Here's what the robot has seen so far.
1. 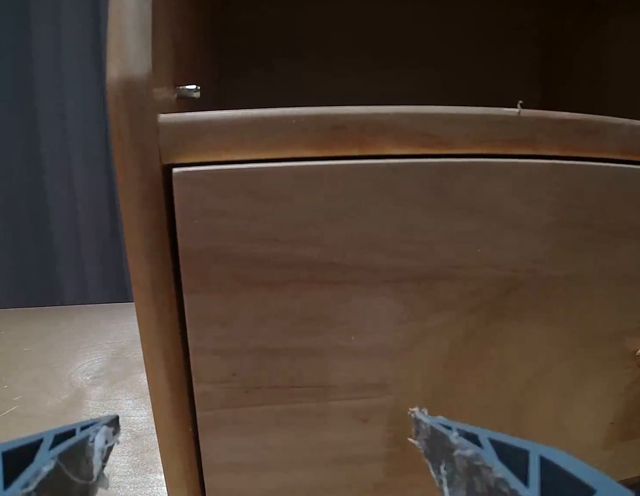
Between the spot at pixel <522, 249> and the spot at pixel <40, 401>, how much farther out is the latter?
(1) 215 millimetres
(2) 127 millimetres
2

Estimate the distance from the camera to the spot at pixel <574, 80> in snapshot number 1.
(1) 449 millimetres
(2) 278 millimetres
1

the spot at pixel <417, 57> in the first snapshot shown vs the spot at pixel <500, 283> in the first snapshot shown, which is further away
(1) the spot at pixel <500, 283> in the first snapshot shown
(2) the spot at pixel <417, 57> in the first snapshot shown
2

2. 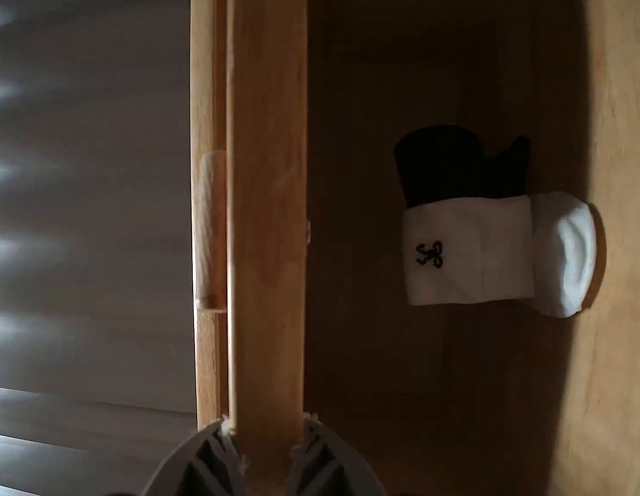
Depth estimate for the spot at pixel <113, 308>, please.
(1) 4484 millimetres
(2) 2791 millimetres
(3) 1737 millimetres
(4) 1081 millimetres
4

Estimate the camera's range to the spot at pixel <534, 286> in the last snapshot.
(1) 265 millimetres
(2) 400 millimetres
1

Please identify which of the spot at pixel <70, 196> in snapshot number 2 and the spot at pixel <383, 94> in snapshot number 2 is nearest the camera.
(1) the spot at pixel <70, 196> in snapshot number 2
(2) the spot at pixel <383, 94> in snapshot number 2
2

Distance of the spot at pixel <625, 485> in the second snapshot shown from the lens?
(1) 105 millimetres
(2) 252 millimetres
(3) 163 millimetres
3

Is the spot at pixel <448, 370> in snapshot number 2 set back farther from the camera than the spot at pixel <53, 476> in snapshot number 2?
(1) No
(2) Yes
1

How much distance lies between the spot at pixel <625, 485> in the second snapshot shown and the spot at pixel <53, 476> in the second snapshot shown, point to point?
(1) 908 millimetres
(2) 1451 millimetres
2

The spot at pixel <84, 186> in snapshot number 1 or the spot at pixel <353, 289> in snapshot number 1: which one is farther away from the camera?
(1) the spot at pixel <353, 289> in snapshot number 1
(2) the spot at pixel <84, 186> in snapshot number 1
2

